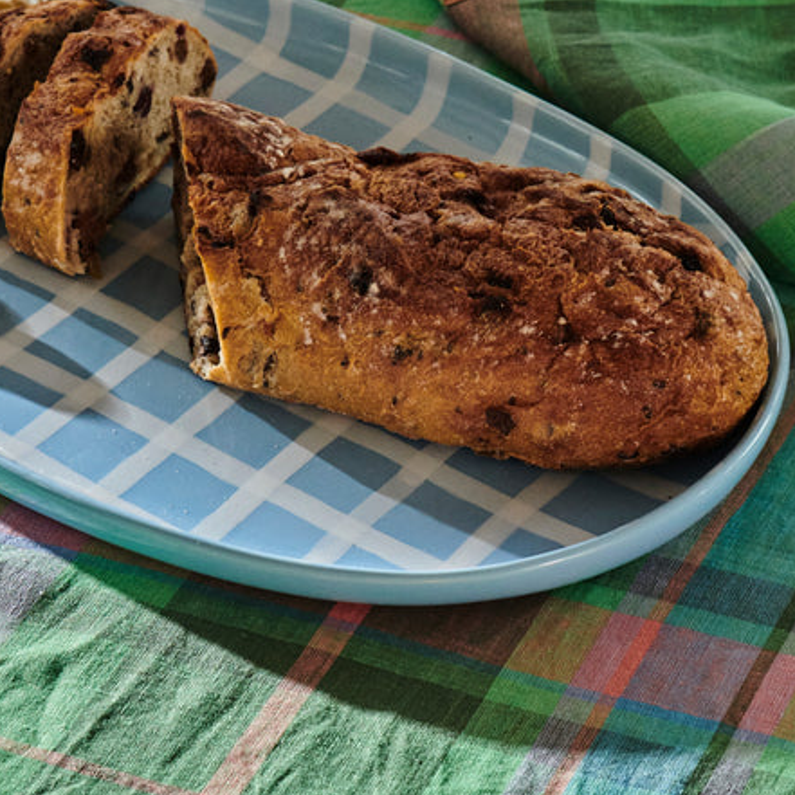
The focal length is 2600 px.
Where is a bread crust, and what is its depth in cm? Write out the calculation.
Position in the image: (456, 294)
Edges: (181, 219), (765, 381)
Span in the image = sqrt((765 - 181)**2 + (381 - 219)**2) = 606 px
Real span ~ 18.8 cm
Depth = focal length * real span / span in the image = 2600 * 18.8 / 606 = 80.7 cm
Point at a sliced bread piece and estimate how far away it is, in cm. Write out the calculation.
Position in the image: (98, 132)
Edges: (26, 251), (163, 17)
Span in the image = sqrt((163 - 26)**2 + (251 - 17)**2) = 271 px
Real span ~ 9.2 cm
Depth = focal length * real span / span in the image = 2600 * 9.2 / 271 = 88.3 cm
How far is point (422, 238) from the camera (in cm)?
81.0
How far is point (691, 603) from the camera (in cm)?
78.0
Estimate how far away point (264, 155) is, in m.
0.844
